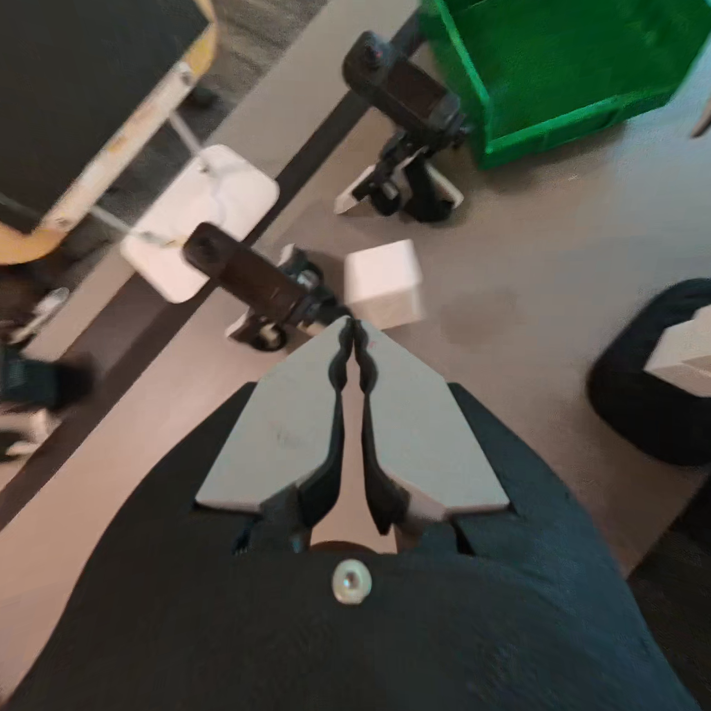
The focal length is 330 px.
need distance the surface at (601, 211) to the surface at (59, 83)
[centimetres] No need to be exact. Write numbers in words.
fifty-six centimetres

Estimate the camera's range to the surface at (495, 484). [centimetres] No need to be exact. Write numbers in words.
seven centimetres

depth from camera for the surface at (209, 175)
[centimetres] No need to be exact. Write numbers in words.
fifty centimetres

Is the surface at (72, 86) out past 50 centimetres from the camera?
nope

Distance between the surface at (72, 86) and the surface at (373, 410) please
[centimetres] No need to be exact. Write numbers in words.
forty-one centimetres

